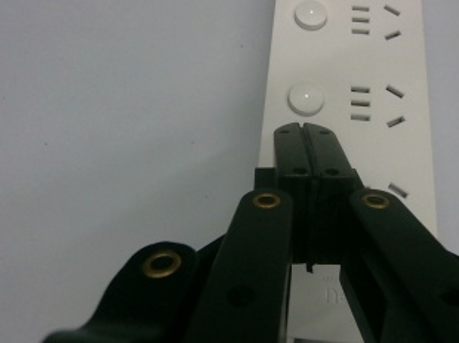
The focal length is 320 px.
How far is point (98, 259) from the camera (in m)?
0.140
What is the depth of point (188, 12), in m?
0.183
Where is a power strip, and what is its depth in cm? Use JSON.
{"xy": [347, 74], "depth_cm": 13.8}
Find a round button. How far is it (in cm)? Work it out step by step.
Pixel: (310, 9)
Opposite edges: (295, 15), (326, 15)
Apparent span = 326 − 295 = 31 px
Physical span ≈ 1.4 cm
Depth = focal length × physical span ÷ apparent span = 320 × 1.4 ÷ 31 = 14.5 cm
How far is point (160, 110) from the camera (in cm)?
16.3
